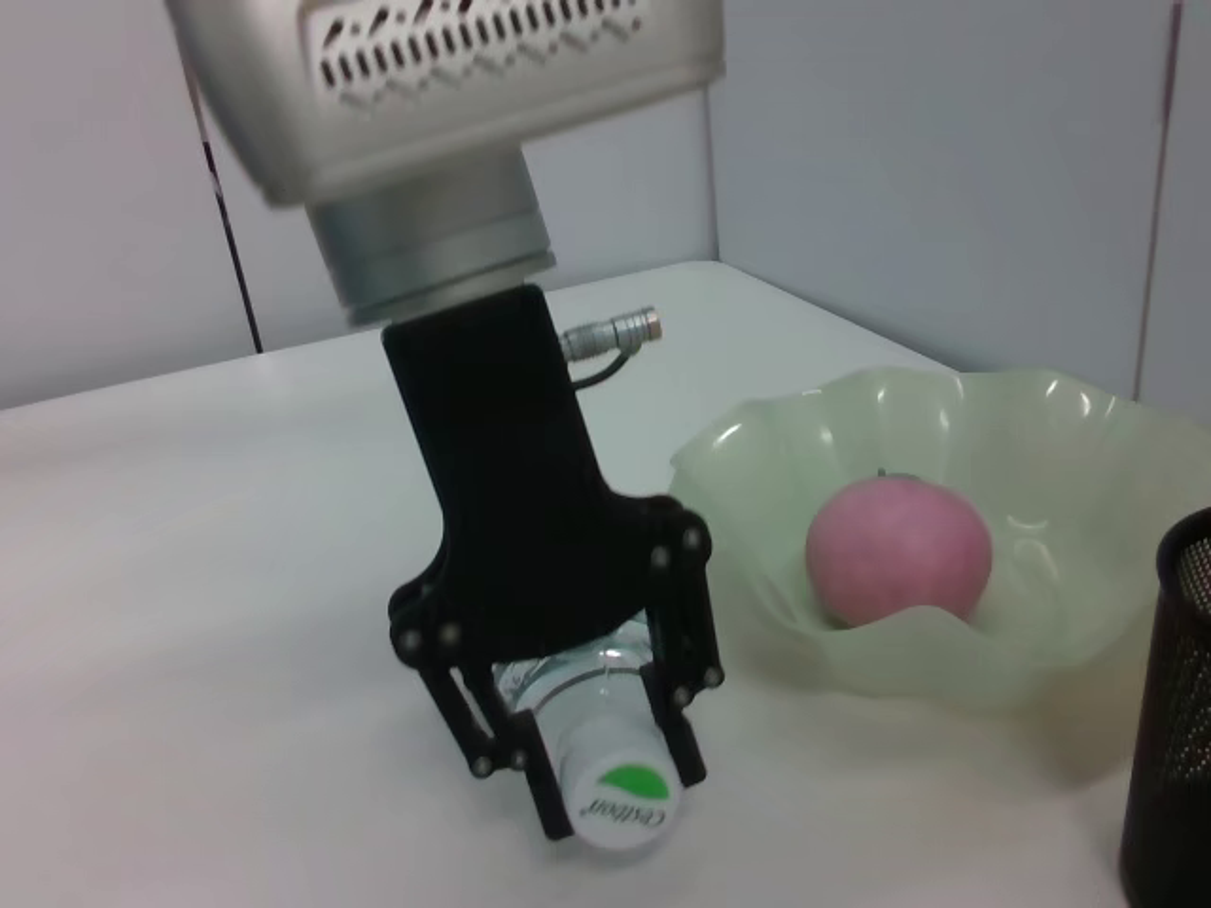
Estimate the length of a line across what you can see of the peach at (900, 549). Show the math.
Real span ≈ 6.8 cm
Opposite edges: (806, 556), (993, 543)
Span in pixels = √((993 − 806)² + (556 − 543)²) = 187 px
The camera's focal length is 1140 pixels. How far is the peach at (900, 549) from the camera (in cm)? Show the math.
Distance from the camera = focal length × real span / span in pixels = 1140 × 6.8 / 187 = 41.5 cm
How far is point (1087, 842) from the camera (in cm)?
34.2
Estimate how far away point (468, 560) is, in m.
0.292
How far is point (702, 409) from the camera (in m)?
0.656
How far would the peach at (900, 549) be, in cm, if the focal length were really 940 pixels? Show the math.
Distance from the camera = focal length × real span / span in pixels = 940 × 6.8 / 187 = 34.2 cm
